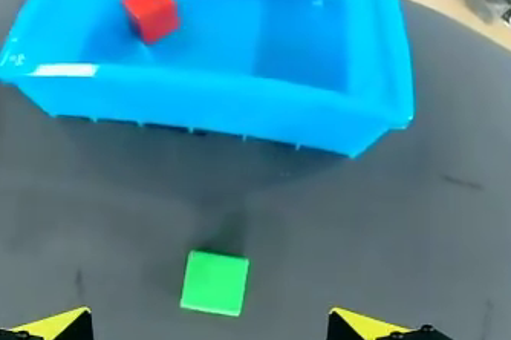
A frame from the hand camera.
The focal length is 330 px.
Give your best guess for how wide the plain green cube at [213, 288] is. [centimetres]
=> 3.1 centimeters
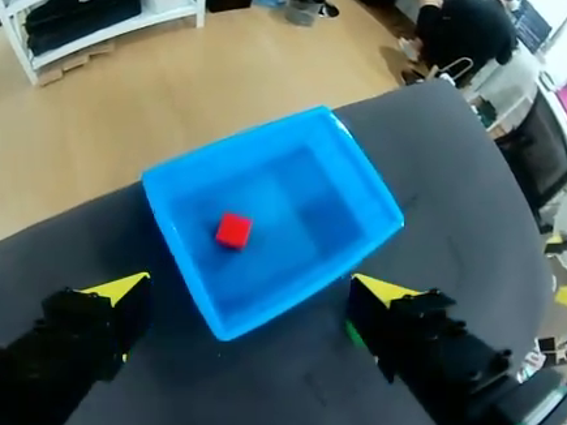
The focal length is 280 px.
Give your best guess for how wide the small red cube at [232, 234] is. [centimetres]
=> 3.1 centimeters
